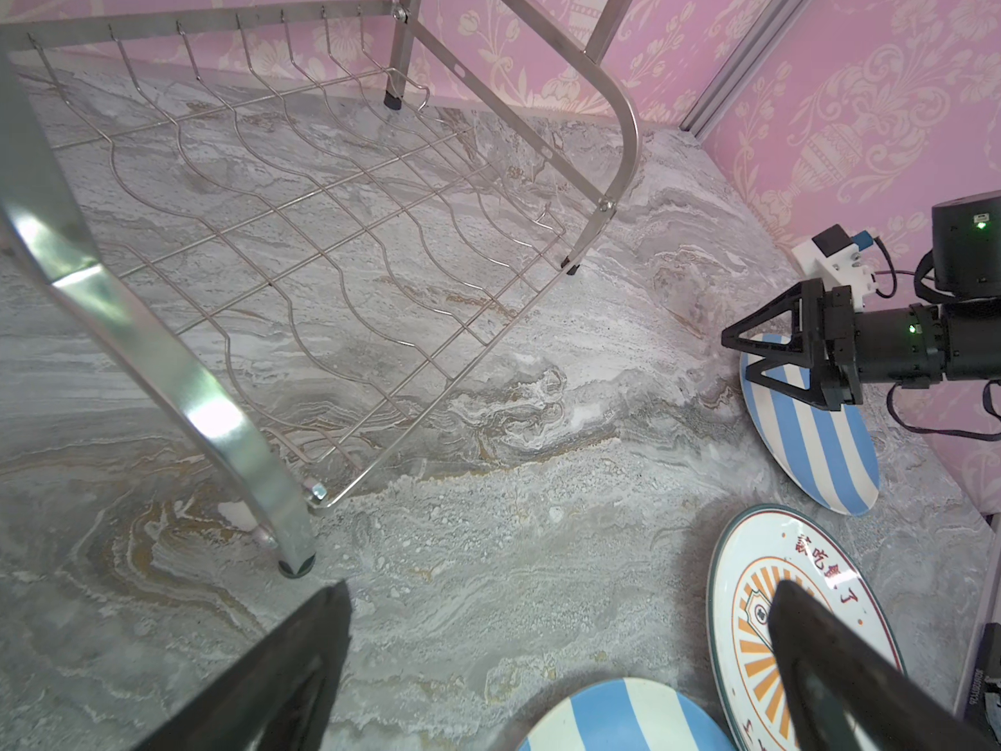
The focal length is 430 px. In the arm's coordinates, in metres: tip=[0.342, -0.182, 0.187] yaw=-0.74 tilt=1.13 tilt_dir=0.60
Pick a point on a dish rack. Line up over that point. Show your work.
Dish rack: pixel (404, 192)
Spot straight below the gripper: (401, 653)
Error right in the image: about -0.063 m
Error up in the image: about 0.316 m
Image right, in the arm's axes = (cos(yaw), sin(yaw)) = (cos(-0.74), sin(-0.74)) = (0.738, -0.674)
Image up, in the arm's axes = (-sin(yaw), cos(yaw)) = (0.674, 0.738)
Move = error right * image right + error up * image up = -0.063 * (0.738, -0.674) + 0.316 * (0.674, 0.738) = (0.166, 0.276) m
Goal = tip + move = (0.342, -0.182) + (0.166, 0.276) = (0.508, 0.094) m
Length of the move = sqrt(0.166^2 + 0.276^2) = 0.322 m
Lined up to begin with (within 0.02 m)? 0.322 >= 0.02, so no
